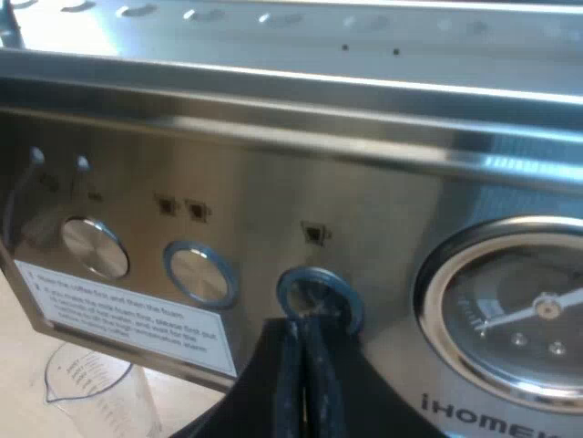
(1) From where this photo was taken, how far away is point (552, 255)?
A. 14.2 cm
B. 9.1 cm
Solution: B.
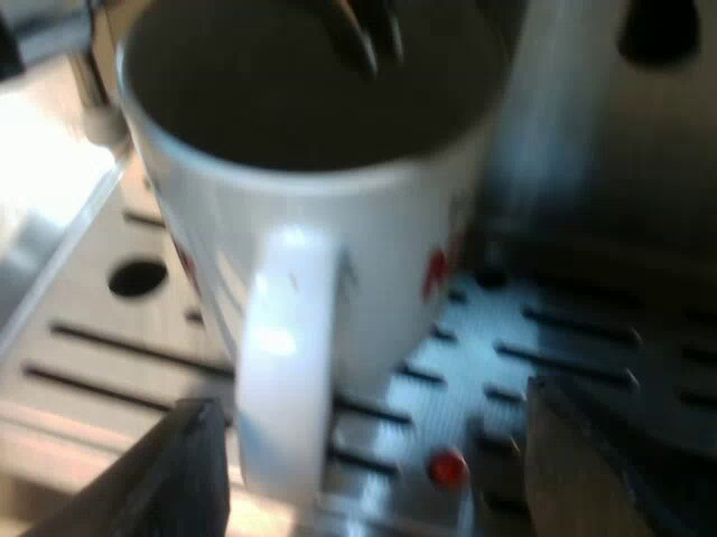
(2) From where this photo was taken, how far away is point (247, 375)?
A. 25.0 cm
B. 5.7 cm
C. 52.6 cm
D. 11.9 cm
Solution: D.
